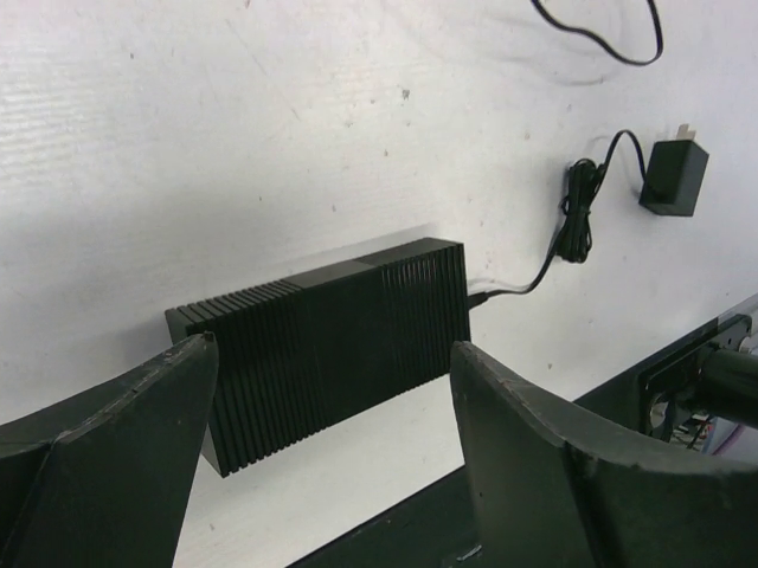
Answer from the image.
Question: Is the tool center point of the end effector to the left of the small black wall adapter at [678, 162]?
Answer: yes

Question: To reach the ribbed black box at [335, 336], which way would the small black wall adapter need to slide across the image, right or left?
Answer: left

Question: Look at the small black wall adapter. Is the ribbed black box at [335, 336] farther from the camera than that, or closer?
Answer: closer

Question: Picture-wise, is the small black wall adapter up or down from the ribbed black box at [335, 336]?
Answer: up

